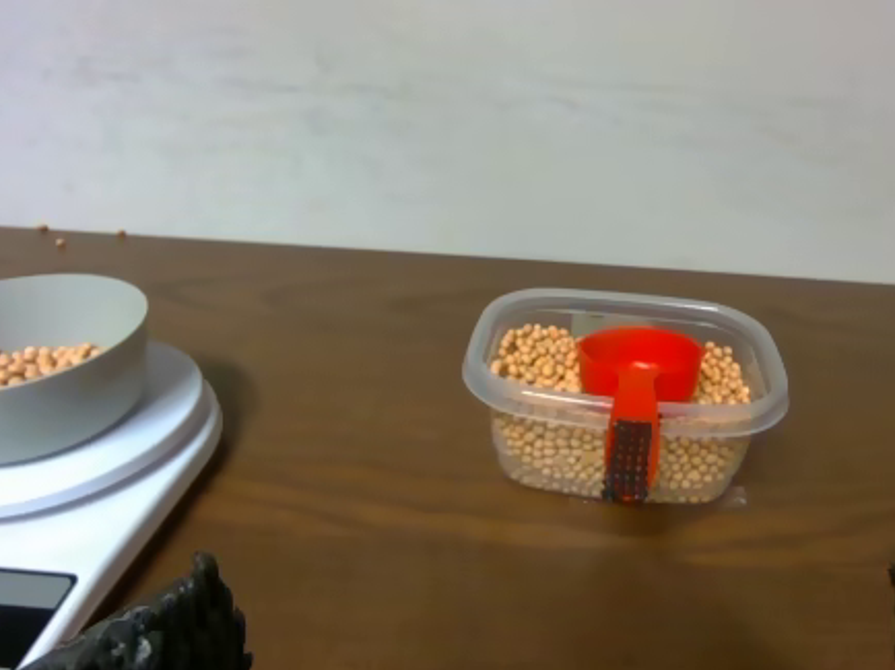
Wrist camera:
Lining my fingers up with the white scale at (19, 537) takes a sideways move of 226 mm to the left.
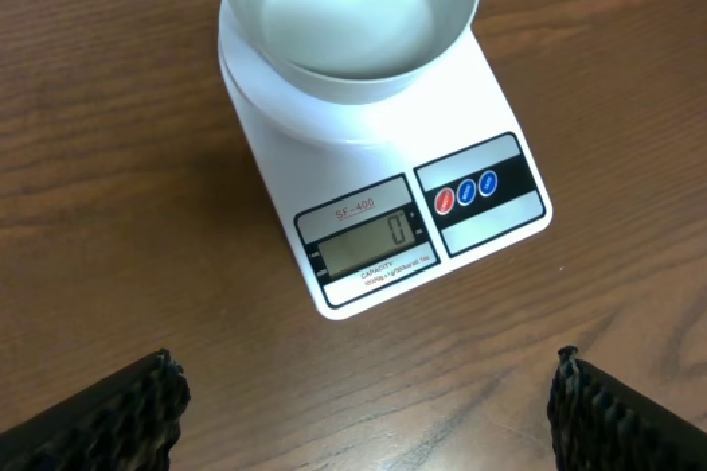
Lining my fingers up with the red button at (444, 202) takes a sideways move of 41 mm to the right.
